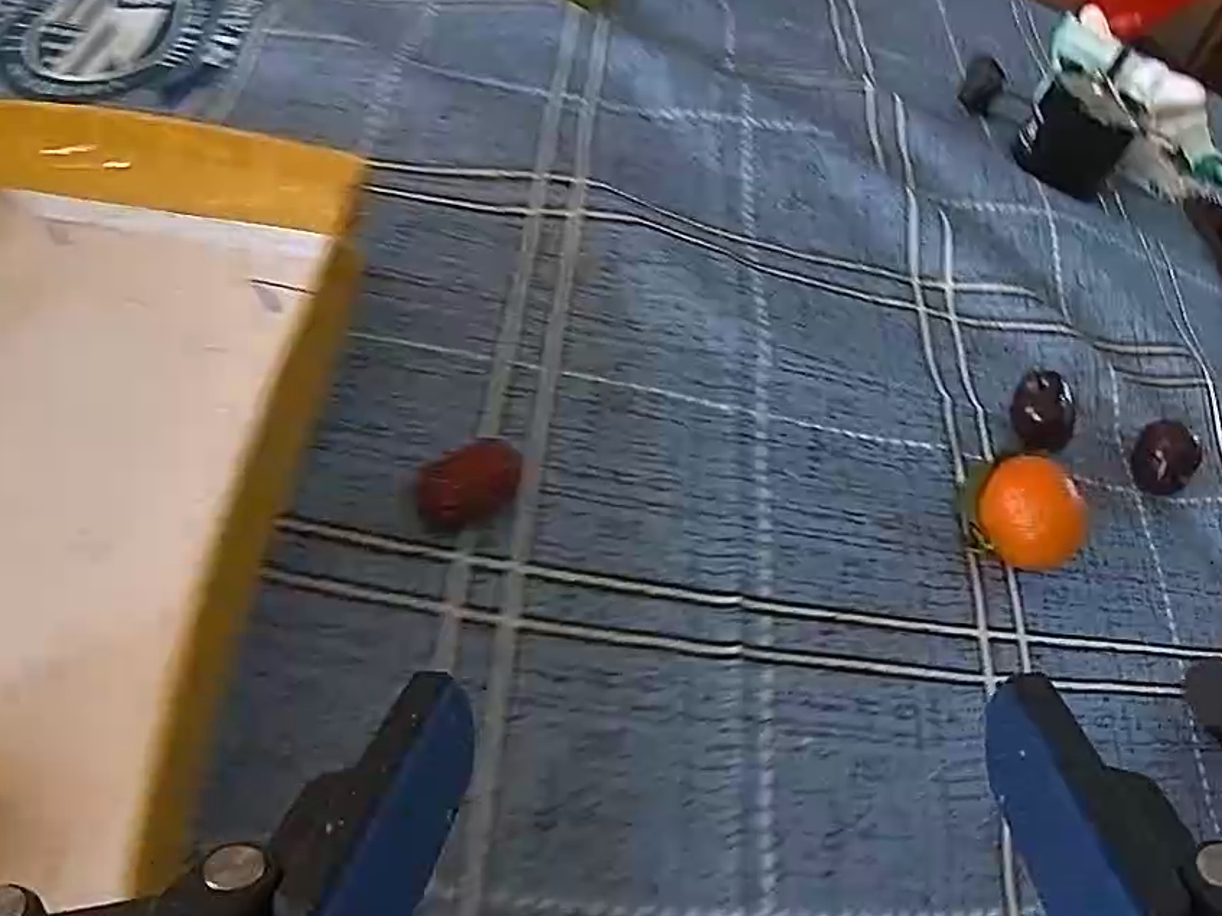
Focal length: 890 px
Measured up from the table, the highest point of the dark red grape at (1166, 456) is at twenty-two millimetres.
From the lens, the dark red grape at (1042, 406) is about three hundred three millimetres away.
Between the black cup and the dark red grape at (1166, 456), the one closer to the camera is the dark red grape.
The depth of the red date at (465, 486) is two hundred twenty-one millimetres.
